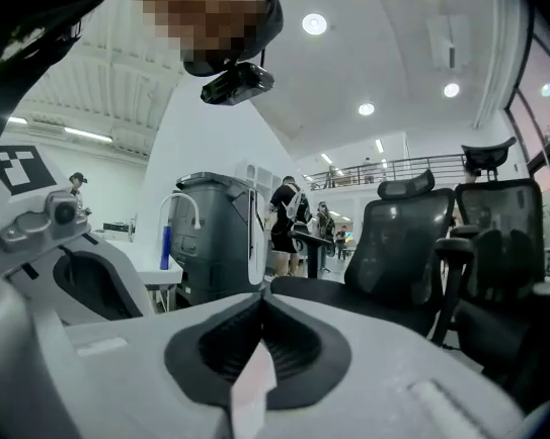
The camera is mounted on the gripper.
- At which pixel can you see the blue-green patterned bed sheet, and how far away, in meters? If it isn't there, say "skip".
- skip
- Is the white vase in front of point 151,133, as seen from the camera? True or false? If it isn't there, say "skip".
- skip
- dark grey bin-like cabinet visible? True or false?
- True
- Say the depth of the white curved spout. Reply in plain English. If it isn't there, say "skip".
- The depth is 0.77 meters.
